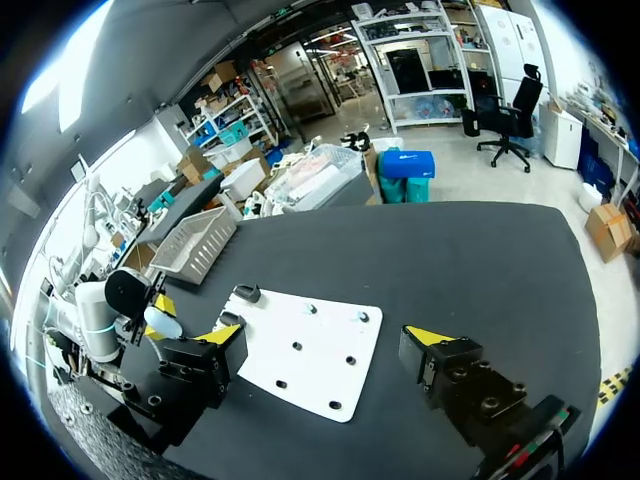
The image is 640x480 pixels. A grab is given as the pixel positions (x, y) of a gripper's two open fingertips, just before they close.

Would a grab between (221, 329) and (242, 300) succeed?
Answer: No

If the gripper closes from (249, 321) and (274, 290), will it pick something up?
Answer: No

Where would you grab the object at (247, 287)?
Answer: [[248, 311], [252, 284]]

